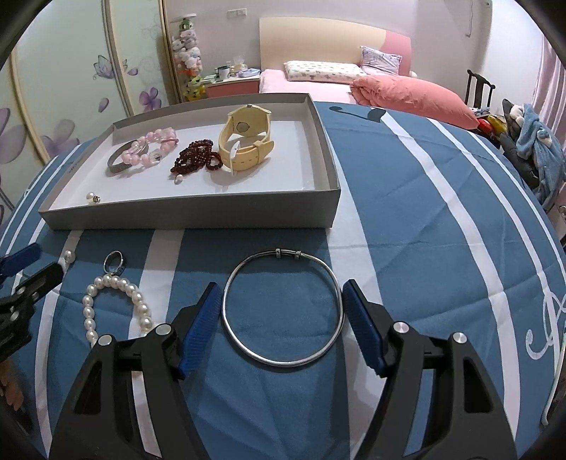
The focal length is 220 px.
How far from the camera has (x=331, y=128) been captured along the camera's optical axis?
25.1 cm

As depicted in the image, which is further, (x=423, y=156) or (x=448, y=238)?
(x=423, y=156)

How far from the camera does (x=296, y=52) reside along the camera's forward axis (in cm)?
147.7

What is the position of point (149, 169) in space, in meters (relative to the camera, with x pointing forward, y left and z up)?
(0.204, 0.149, 0.067)

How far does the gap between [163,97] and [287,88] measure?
3.820ft

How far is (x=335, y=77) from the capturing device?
133.2 cm

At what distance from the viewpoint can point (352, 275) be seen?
12.8 cm

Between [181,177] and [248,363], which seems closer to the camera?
[248,363]

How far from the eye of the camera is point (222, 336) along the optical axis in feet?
0.349

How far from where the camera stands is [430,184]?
18.6cm

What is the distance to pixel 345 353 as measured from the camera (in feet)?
0.326

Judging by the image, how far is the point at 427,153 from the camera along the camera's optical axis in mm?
226

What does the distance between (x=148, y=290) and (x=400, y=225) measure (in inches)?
7.42

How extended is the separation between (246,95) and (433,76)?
2620 mm

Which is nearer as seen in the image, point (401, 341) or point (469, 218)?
point (401, 341)

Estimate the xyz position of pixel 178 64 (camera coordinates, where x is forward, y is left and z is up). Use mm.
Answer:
(1380, 938, 1490)

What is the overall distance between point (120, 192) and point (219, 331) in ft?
0.613
